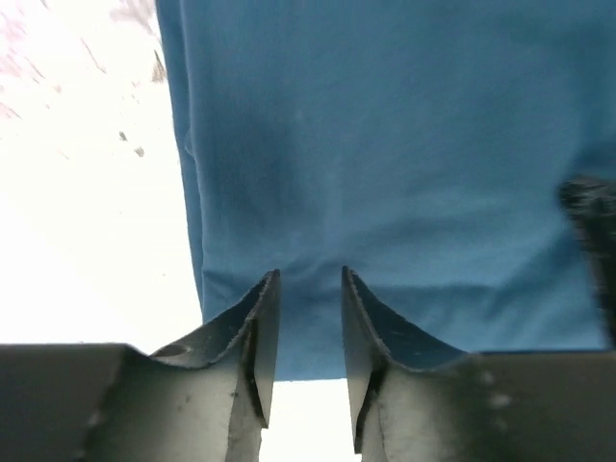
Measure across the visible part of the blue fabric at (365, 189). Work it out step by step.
Physical span ≈ 16.1 cm
Opposite edges: (185, 189), (556, 189)
Span in the image = 556 − 185 = 371 px
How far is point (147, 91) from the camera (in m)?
0.144
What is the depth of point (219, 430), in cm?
6.3
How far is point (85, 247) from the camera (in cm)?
16.2
